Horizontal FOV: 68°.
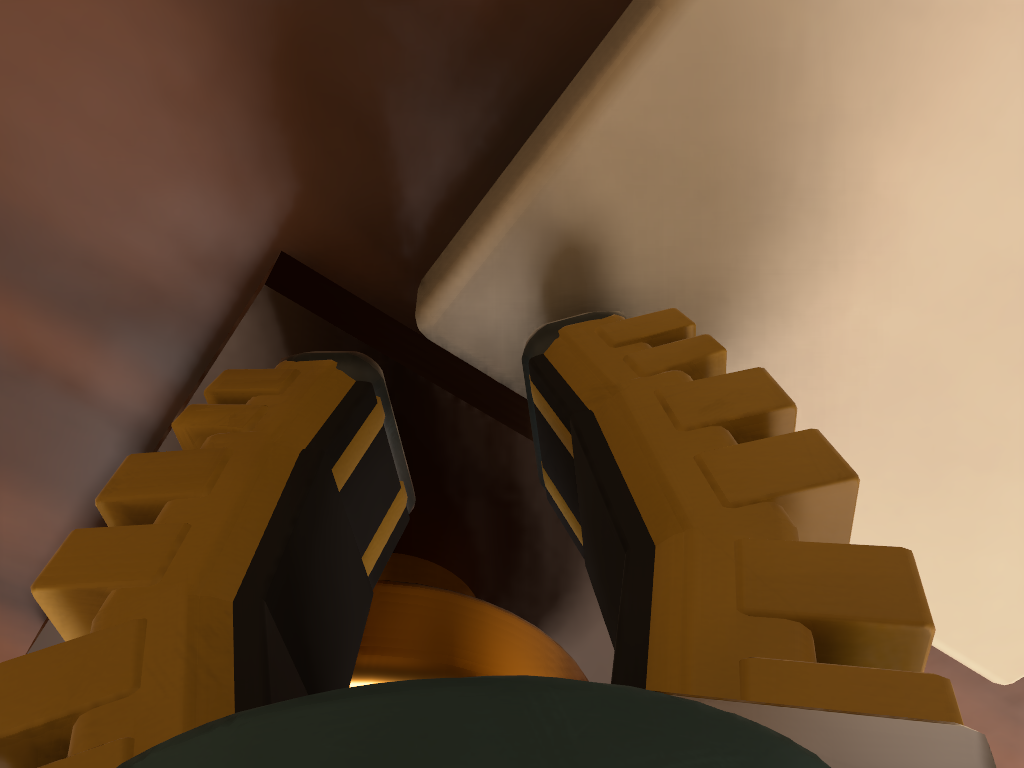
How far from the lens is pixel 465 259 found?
0.12 m

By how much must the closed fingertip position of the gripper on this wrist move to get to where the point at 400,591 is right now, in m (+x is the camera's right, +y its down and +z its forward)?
(-0.011, 0.022, 0.004)

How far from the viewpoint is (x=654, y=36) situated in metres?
0.10

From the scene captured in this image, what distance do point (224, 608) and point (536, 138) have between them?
81 millimetres

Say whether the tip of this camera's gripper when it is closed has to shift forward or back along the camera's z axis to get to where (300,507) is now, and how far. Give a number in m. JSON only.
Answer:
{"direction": "back", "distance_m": 0.027}

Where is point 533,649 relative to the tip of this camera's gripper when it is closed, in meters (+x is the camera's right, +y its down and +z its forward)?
(0.011, 0.033, 0.008)

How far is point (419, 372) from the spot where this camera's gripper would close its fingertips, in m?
0.02

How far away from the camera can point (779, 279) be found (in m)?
0.12

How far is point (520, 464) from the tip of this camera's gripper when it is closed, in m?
0.03

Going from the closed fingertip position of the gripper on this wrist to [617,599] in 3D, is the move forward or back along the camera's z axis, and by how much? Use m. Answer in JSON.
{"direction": "back", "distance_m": 0.028}

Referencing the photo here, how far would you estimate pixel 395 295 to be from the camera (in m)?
0.14

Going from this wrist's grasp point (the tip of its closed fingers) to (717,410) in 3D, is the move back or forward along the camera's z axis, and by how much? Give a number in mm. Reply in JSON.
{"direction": "back", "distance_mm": 28}

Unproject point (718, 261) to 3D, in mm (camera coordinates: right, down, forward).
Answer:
(33, -20, 121)

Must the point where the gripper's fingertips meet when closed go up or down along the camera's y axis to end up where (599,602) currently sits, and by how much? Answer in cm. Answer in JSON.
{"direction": "down", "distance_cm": 2.0}

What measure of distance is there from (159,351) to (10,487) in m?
0.05

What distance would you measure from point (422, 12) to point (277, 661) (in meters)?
0.09

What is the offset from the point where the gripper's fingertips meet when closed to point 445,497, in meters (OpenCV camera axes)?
(-0.006, 0.012, 0.033)

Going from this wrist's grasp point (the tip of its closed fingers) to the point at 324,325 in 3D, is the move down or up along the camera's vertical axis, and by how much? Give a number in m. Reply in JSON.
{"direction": "up", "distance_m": 0.021}

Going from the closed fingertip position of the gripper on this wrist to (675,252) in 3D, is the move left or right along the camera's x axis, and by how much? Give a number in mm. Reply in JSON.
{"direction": "right", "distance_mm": 33}

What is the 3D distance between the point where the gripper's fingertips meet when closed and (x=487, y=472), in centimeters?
3.1
